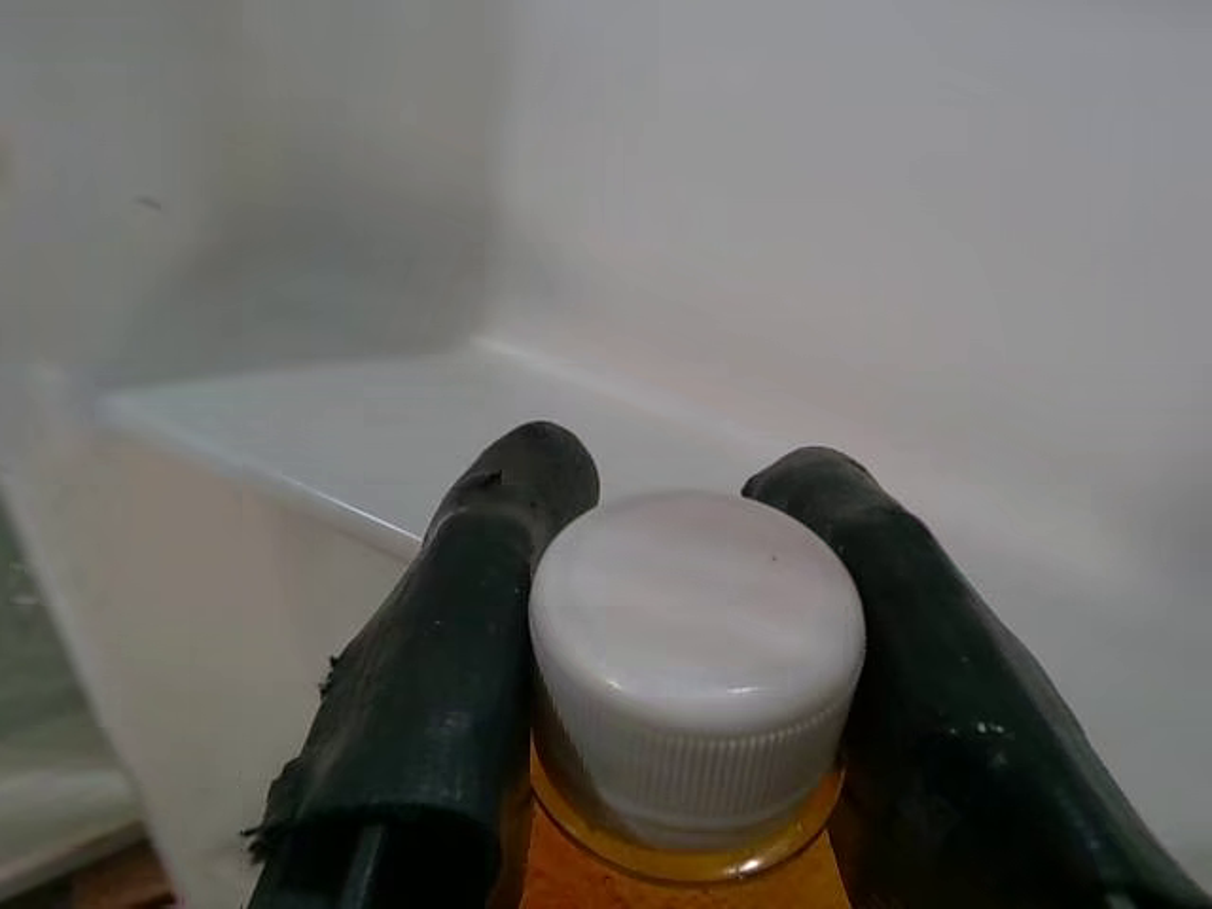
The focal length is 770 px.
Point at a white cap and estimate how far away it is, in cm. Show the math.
Location: (695, 620)
Opposite edges: (696, 493), (696, 849)
Size in the image = 849 − 493 = 356 px
True size ≈ 3.0 cm
Distance from the camera = focal length × true size ÷ size in the image = 770 × 3.0 ÷ 356 = 6.5 cm
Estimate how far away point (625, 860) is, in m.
0.063
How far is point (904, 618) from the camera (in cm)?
6.2
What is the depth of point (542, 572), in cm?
6.4
